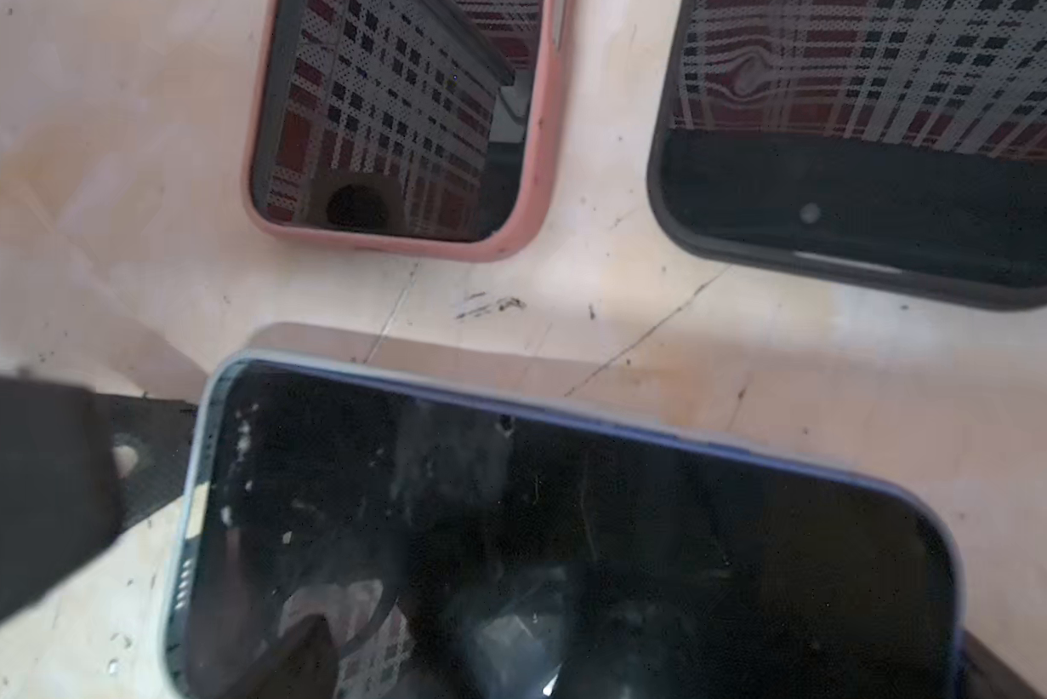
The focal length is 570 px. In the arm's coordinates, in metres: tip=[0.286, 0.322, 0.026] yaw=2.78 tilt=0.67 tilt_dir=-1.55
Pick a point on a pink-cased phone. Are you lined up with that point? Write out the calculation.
Pink-cased phone: pixel (545, 111)
Where the gripper would land if it went straight down: (605, 649)
Error right in the image ≈ -0.013 m
Error up in the image ≈ 0.093 m
Image right, in the arm's axes = (cos(yaw), sin(yaw)) = (cos(2.78), sin(2.78)) = (-0.935, 0.354)
Image up, in the arm's axes = (-sin(yaw), cos(yaw)) = (-0.354, -0.935)
Move = error right × image right + error up × image up = -0.013 × (-0.935, 0.354) + 0.093 × (-0.354, -0.935) = (-0.021, -0.092) m
Goal = tip + move = (0.286, 0.322) + (-0.021, -0.092) = (0.265, 0.230) m
Distance to move = √((-0.021)² + (-0.092)²) = 0.094 m
Lined up (within 0.02 m)? 0.094 ≥ 0.02, so no
